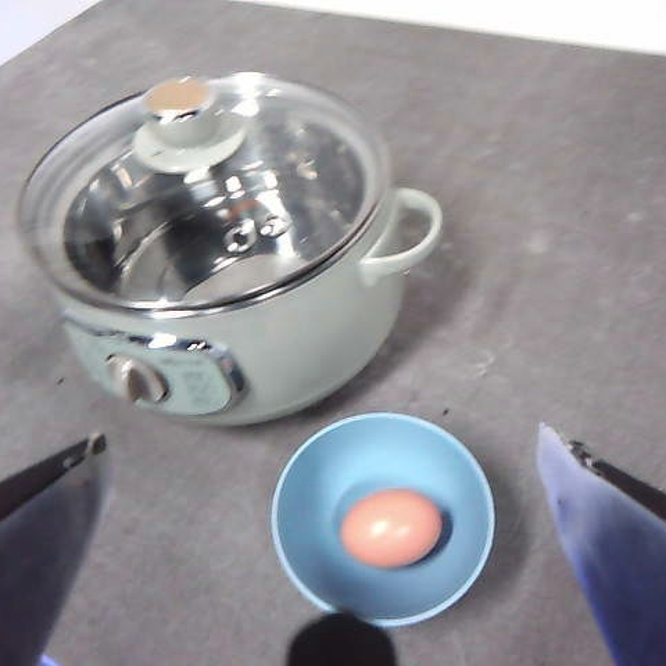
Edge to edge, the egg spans 57 mm.
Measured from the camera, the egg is 354 mm away.
